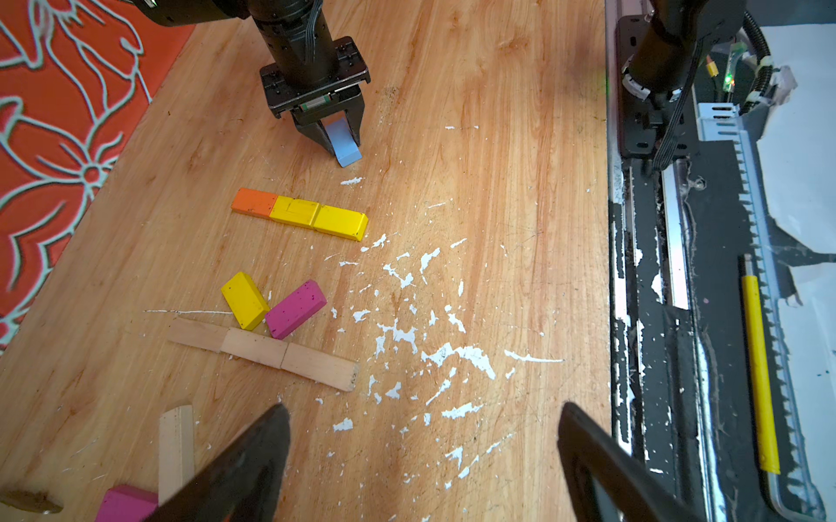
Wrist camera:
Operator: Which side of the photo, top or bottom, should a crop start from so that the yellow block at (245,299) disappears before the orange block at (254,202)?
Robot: bottom
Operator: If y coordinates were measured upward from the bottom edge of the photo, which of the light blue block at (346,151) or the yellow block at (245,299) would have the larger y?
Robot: the light blue block
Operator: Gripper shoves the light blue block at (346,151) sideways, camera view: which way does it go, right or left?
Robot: left
